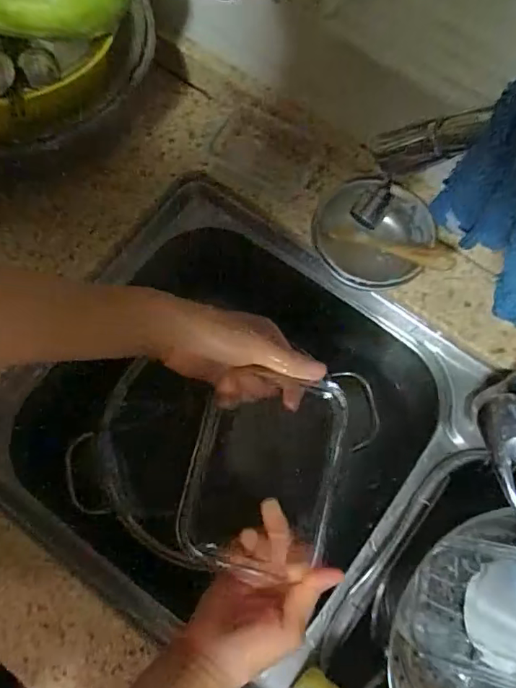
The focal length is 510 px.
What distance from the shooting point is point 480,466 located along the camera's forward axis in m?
0.516

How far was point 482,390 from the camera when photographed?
0.533m

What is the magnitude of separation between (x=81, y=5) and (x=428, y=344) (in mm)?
460

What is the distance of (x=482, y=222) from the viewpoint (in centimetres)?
30.3

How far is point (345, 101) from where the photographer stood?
53.1 cm

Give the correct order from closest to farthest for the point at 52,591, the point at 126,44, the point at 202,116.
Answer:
the point at 52,591 → the point at 126,44 → the point at 202,116

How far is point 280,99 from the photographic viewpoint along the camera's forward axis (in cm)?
55.9

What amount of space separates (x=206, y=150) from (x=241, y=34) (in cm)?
11.7

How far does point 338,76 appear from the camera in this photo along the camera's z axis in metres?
0.513

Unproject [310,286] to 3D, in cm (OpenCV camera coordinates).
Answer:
(6.2, -6.6, 59.9)

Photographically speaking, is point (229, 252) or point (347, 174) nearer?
point (347, 174)

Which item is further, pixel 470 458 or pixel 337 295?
pixel 337 295

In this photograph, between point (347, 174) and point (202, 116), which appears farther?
point (202, 116)

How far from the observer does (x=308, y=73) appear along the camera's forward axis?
525 mm

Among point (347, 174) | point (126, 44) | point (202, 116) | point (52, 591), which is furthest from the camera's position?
point (202, 116)

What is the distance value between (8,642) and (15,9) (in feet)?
1.819

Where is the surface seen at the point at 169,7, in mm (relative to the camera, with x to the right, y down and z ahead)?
(-95, -361, 568)

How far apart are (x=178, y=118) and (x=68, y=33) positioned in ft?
0.495

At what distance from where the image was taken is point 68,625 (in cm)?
43.3

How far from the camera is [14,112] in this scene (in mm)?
458

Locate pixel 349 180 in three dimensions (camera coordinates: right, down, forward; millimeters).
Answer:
(97, -171, 546)

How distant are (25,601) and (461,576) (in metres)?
0.429

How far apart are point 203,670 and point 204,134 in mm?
528
